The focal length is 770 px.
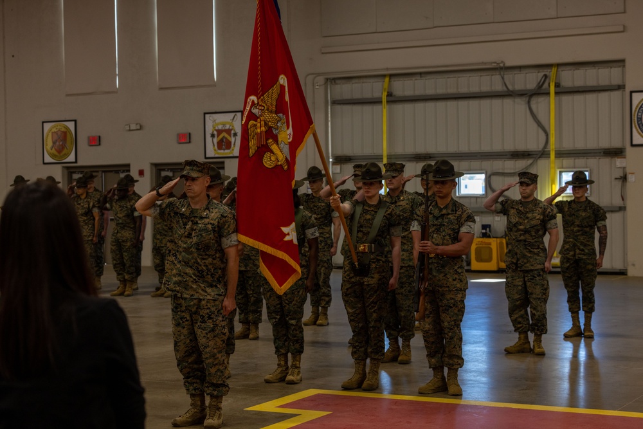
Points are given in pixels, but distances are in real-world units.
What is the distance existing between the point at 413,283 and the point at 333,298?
5279mm

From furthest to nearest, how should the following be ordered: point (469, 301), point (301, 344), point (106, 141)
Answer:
point (106, 141) → point (469, 301) → point (301, 344)

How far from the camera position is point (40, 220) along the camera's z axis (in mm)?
1871

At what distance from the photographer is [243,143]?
6207 millimetres

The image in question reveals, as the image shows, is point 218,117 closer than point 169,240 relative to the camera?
No

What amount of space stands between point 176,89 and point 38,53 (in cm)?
462

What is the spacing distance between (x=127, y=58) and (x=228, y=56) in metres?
3.06

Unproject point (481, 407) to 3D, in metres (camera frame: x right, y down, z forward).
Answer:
(1.26, 1.52, 6.04)

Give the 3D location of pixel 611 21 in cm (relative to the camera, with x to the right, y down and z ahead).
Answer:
(625, -416, 1656)

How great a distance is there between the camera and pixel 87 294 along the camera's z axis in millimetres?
1897

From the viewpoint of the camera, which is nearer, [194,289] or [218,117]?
[194,289]

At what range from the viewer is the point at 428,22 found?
18.0m

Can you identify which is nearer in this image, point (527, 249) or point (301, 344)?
point (301, 344)

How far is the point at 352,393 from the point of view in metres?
6.57

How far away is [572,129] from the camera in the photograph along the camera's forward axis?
1697 centimetres

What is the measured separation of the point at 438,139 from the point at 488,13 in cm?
306

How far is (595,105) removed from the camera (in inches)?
661

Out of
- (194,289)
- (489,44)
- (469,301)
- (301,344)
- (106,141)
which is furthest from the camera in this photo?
(106,141)

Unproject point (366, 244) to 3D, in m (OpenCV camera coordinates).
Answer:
(0.39, 0.26, 6.71)

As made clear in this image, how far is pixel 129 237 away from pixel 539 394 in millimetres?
9408

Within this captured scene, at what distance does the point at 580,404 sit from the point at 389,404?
4.95ft

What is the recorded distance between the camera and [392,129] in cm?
1847

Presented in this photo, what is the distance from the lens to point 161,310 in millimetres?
12141
